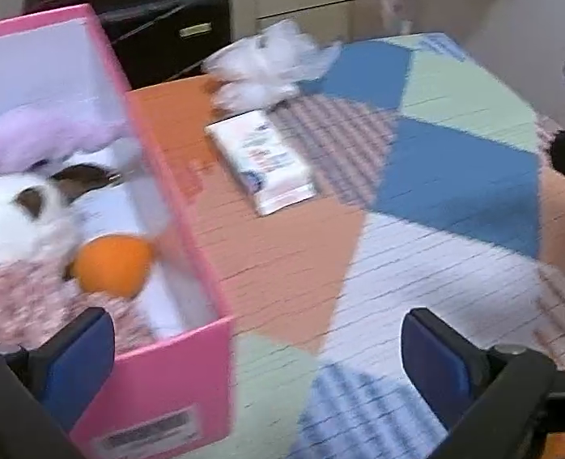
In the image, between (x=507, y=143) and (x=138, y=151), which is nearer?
(x=138, y=151)

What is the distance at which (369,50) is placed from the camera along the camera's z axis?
1.898ft

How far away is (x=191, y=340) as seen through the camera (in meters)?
0.220

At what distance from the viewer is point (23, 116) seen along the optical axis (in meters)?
0.335

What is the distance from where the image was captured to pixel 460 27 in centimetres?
120.2

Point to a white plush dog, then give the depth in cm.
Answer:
[10, 217], 30.7 cm

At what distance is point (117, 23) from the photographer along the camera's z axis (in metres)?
0.910

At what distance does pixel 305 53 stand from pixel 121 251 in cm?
23.7

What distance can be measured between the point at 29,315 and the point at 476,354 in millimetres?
236

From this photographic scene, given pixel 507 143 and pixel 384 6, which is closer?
pixel 507 143

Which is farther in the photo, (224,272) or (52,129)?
(224,272)

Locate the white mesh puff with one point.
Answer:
[265,67]

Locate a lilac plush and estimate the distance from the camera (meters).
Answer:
(27, 144), 0.330 meters

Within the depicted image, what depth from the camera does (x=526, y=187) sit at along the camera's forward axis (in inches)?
17.58

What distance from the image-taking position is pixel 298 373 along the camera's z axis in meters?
0.334

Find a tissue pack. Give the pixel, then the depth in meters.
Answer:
(265, 164), 0.418 meters

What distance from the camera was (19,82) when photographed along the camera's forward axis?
16.14 inches

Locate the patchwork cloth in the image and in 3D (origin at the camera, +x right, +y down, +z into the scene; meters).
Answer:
(448, 245), at (0.113, 0.012, 0.404)

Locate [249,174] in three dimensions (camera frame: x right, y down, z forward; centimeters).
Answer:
(-2.2, -3.8, 41.4)

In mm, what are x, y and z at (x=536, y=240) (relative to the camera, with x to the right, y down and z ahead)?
(182, 10, 409)

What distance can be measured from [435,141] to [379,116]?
0.177 feet

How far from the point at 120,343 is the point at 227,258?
111 mm
